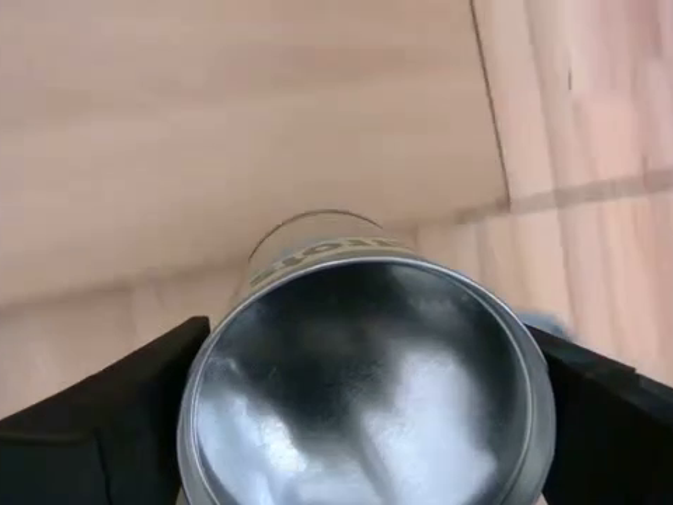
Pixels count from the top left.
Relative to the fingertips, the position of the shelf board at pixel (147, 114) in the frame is higher.
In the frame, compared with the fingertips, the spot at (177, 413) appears lower.
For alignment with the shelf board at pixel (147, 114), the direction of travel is left.
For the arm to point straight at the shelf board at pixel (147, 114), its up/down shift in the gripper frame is 4.3 cm up.
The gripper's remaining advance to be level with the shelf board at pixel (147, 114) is 12.1 cm.
